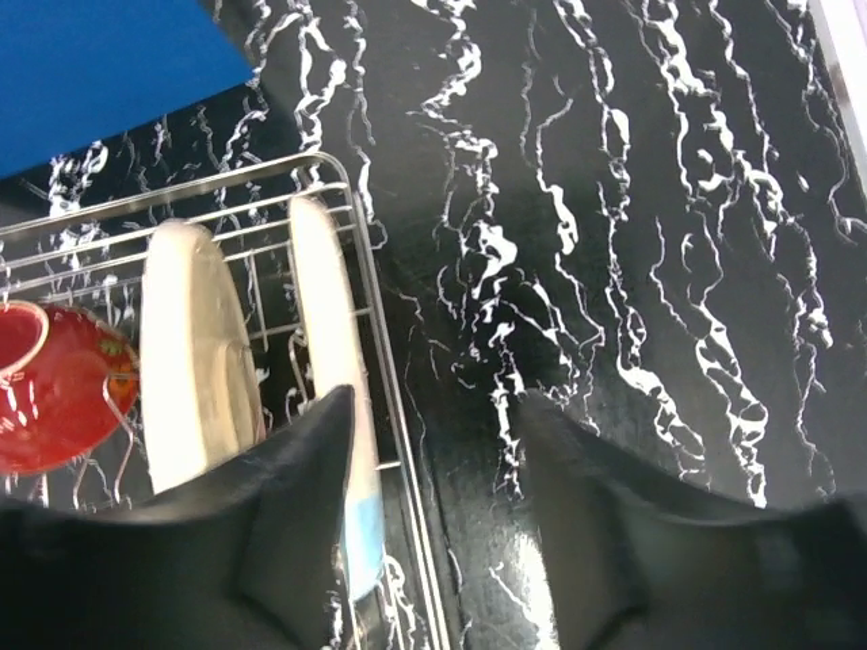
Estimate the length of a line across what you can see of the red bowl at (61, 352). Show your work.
True size ≈ 9.7 cm
Opposite edges: (69, 308), (69, 461)
Size in the image = 461 − 308 = 153 px
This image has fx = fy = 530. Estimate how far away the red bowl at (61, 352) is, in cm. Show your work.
Depth = focal length × true size ÷ size in the image = 530 × 9.7 ÷ 153 = 33.6 cm
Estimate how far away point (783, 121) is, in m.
0.378
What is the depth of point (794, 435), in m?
0.359
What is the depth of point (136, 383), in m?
0.360
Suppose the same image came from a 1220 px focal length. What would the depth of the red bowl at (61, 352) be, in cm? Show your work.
Depth = focal length × true size ÷ size in the image = 1220 × 9.7 ÷ 153 = 77.3 cm
